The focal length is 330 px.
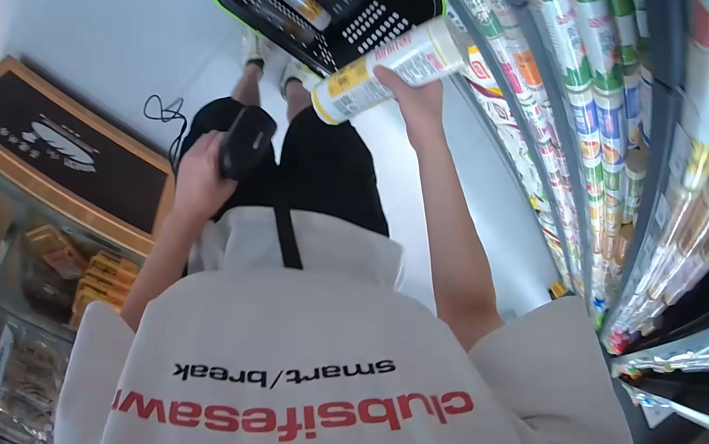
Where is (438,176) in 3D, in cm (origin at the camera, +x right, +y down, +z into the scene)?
(10.9, -5.8, 41.0)

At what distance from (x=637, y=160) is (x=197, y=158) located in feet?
2.99

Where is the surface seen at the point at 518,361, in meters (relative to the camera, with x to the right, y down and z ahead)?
(0.155, 0.135, 0.260)

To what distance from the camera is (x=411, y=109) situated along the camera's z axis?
40.0 cm

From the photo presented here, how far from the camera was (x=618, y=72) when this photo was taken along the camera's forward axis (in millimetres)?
382

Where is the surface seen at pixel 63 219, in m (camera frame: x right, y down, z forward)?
(-0.841, 0.020, 0.659)

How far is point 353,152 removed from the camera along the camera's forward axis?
67.8 cm

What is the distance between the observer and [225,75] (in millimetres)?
960

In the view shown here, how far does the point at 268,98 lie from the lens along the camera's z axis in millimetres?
1002

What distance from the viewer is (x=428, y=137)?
0.41 metres

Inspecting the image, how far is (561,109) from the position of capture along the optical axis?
0.59m

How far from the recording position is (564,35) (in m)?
0.39

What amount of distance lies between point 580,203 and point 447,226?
824mm

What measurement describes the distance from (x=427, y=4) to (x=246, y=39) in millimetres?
604

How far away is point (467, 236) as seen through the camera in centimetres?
40.5

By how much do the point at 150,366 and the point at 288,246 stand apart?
0.27 m

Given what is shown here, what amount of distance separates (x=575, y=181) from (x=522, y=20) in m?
0.60
